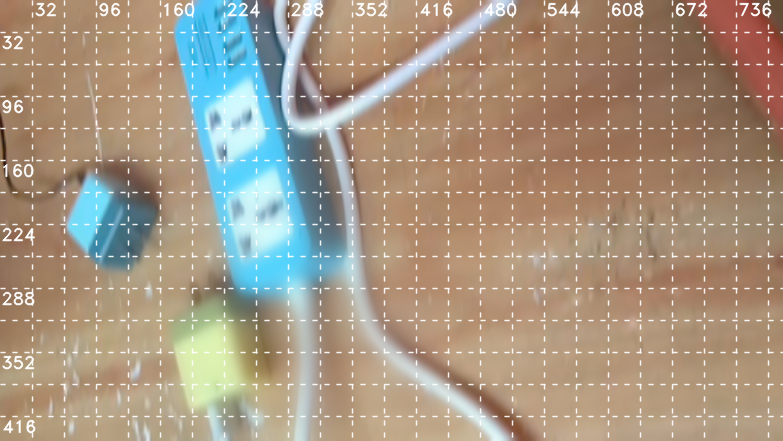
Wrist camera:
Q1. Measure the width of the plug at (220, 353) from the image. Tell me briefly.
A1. From the image, the width of the plug at (220, 353) is estimated at 5.0 cm.

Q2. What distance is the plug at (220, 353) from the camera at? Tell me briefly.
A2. Along the camera's viewing axis, the plug at (220, 353) is 32.7 cm out.

